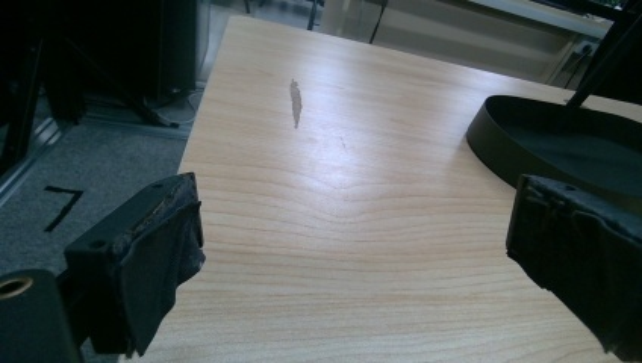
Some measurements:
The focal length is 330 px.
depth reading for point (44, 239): 82cm.
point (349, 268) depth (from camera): 16cm.
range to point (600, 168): 32cm.
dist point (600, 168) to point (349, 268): 31cm.
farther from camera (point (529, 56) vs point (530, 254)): Point (529, 56).
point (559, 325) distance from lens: 16cm.
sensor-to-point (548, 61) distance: 146cm.
